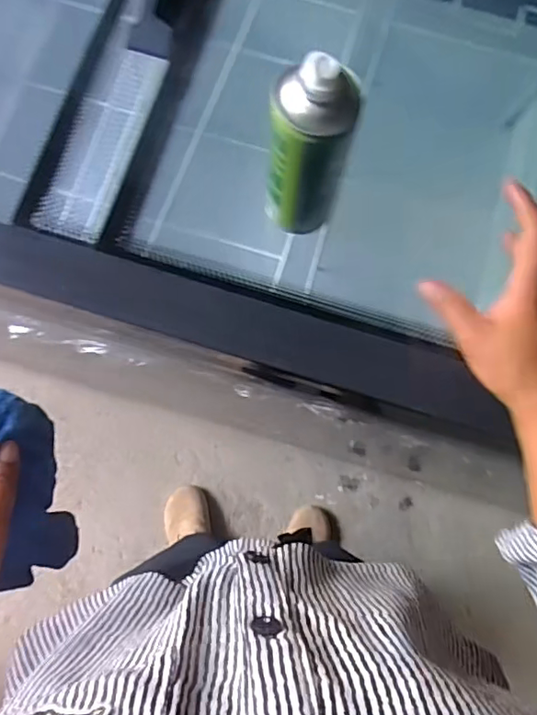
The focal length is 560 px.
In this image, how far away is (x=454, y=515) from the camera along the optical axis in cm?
126.2

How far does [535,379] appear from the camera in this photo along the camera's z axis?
376 millimetres

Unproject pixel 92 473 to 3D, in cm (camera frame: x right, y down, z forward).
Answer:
(-39.9, 26.3, 126.5)

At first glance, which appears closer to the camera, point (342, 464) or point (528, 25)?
point (528, 25)

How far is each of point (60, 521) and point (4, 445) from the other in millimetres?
90

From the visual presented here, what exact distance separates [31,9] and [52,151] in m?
0.642

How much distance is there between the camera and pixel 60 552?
1.502 feet

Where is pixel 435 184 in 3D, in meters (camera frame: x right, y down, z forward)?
(0.280, -0.291, 0.937)

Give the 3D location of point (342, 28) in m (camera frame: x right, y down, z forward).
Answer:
(0.110, -0.489, 0.831)

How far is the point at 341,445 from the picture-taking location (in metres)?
1.310

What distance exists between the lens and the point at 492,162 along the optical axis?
893 mm

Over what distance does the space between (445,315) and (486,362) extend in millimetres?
47

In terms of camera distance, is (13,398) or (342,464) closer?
(13,398)

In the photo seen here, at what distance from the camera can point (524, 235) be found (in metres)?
0.394

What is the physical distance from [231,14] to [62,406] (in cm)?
88.4

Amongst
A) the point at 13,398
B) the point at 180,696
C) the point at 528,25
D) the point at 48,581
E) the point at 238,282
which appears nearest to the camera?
the point at 180,696

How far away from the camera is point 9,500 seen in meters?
0.397

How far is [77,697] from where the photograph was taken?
0.711 feet

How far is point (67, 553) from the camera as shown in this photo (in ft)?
1.522

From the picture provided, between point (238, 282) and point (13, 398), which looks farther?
point (238, 282)

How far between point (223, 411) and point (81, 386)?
1.086 feet

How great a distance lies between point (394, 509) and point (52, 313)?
96.7 centimetres

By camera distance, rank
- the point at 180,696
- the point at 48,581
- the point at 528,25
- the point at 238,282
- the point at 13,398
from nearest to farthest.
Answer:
the point at 180,696 → the point at 13,398 → the point at 238,282 → the point at 528,25 → the point at 48,581
